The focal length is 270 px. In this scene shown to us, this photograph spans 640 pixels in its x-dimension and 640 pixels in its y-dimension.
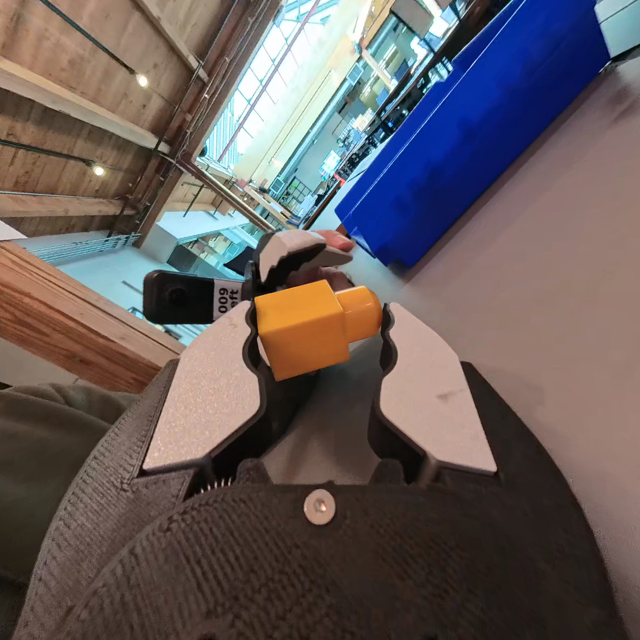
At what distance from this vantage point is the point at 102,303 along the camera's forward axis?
853mm

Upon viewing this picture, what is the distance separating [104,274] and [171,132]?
259.3 centimetres

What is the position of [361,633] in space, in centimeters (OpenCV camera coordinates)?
(0.6, 4.3, 3.7)

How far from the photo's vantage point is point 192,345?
96 millimetres

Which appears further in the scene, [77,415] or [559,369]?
[77,415]

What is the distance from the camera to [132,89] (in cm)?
344.2

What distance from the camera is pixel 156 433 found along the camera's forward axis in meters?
0.067

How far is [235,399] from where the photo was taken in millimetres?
76

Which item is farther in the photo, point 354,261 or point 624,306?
point 354,261

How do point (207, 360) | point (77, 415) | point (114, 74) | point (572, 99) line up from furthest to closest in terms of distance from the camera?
point (114, 74)
point (77, 415)
point (572, 99)
point (207, 360)

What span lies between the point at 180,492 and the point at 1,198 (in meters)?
4.480

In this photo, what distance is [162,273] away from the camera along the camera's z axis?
215 mm

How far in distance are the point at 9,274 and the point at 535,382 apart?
111.1cm

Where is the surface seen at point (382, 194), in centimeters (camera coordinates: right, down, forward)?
(6.7, -13.4, 28.6)

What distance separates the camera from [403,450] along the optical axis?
0.221 feet

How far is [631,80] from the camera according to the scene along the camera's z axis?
220mm

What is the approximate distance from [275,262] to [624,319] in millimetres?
181
